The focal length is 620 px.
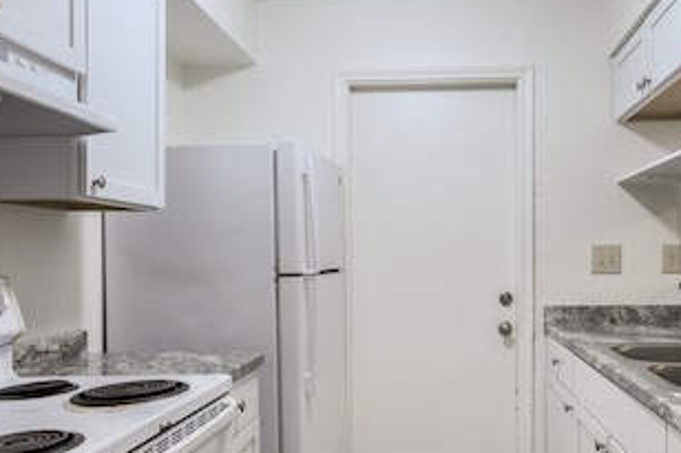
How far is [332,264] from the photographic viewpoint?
2.47 metres

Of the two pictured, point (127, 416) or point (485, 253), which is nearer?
point (127, 416)

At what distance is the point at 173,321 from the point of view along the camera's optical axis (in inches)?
84.7

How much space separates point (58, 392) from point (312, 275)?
0.94m

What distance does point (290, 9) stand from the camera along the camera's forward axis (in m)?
2.95

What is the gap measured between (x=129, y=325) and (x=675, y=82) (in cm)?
207

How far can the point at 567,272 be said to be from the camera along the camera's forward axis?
8.76ft

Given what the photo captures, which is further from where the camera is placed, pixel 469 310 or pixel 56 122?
pixel 469 310

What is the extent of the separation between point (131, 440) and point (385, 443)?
1972 mm

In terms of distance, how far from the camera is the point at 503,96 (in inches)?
112

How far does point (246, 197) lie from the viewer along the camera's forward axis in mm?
2128

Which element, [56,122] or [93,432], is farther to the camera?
[56,122]

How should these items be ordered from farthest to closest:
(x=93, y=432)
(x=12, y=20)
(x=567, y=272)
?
1. (x=567, y=272)
2. (x=12, y=20)
3. (x=93, y=432)

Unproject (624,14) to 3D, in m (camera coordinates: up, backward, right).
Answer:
(0.85, -2.45, 1.15)

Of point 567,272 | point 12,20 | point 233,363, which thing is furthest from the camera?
point 567,272

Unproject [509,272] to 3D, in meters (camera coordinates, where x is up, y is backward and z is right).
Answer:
(-0.22, -2.78, 0.79)

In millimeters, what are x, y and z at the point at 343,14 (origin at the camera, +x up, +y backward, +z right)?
(966, -2914, 29)

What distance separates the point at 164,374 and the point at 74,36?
876 millimetres

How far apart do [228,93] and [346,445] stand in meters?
1.70

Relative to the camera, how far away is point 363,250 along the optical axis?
9.44ft

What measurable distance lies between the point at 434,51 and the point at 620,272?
1302 mm

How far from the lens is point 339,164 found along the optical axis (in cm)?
285

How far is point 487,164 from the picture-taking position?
2833 mm
